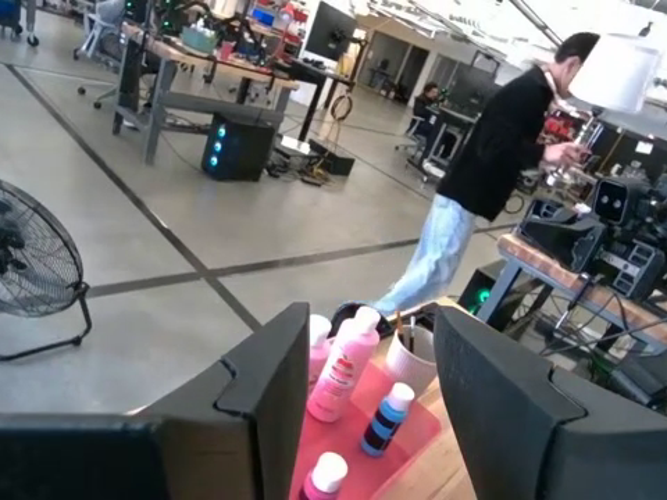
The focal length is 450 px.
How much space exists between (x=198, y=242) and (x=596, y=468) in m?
2.74

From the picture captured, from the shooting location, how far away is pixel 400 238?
398.8 centimetres

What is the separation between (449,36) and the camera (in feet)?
18.11

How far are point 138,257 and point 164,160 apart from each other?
1544 mm

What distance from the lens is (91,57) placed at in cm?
537.7

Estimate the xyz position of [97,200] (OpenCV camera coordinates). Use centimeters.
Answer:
(-140.5, -29.4, 266.7)

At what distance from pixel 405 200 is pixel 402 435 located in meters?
4.63

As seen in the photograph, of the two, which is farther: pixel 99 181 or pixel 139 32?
pixel 139 32

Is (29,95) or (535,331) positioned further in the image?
(29,95)

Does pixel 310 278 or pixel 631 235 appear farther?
pixel 310 278

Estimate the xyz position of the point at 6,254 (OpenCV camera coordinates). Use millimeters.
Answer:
(-1014, 15, 1374)

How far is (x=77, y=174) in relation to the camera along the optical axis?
2.87 meters

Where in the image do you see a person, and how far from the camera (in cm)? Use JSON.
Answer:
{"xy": [481, 167], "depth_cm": 168.2}

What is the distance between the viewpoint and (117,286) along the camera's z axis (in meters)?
2.04

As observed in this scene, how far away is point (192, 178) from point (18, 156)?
113.1cm

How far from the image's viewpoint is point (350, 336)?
1.748ft

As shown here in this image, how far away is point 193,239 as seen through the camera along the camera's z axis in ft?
8.78

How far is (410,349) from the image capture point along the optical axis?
0.66 metres
